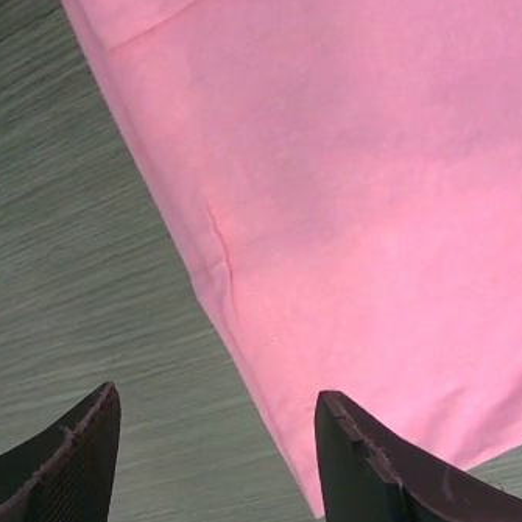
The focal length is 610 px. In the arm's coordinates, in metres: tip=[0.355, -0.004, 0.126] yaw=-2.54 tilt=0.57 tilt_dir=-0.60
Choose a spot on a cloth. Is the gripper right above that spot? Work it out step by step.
Cloth: pixel (437, 169)
Spot straight below the gripper: (285, 276)
Offset right in the picture ≈ 0.055 m
Offset up in the picture ≈ 0.045 m
Picture right, in the arm's axes = (cos(yaw), sin(yaw)) = (cos(-2.54), sin(-2.54)) = (-0.824, -0.566)
Picture up, in the arm's axes = (-sin(yaw), cos(yaw)) = (0.566, -0.824)
Move = offset right × picture right + offset up × picture up = 0.055 × (-0.824, -0.566) + 0.045 × (0.566, -0.824) = (-0.020, -0.068) m
Goal = tip + move = (0.355, -0.004) + (-0.020, -0.068) = (0.335, -0.072) m
Length of the move = √((-0.020)² + (-0.068)²) = 0.071 m
Lined up (within 0.02 m)? 0.071 ≥ 0.02, so no
